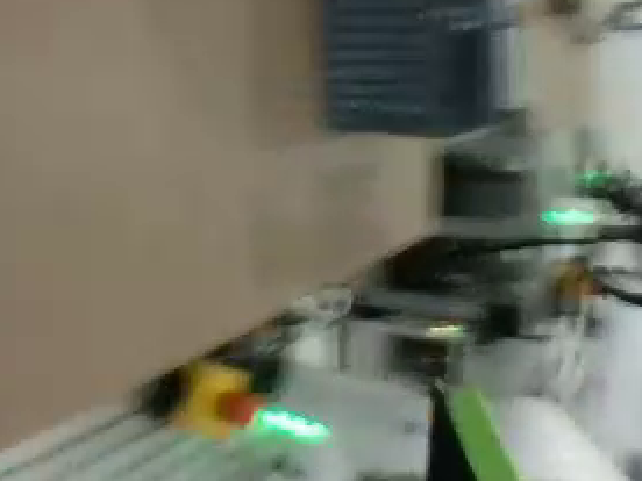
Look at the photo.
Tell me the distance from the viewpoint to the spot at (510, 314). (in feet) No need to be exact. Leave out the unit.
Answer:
10
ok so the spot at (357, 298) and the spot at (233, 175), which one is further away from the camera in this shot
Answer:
spot at (357, 298)
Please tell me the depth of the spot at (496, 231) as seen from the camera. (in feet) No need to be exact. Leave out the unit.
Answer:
9
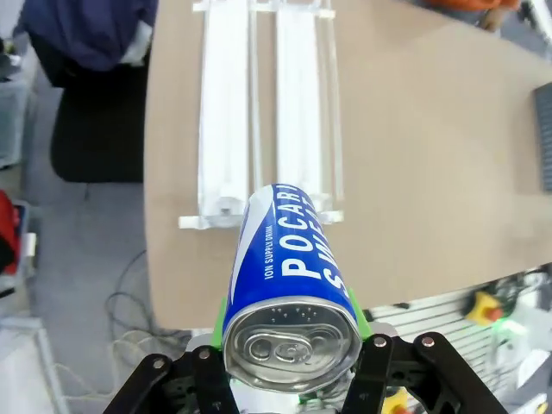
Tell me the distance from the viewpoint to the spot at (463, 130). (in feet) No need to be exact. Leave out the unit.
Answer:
2
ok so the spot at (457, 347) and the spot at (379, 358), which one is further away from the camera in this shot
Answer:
spot at (457, 347)
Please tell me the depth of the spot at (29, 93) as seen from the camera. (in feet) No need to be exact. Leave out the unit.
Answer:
3
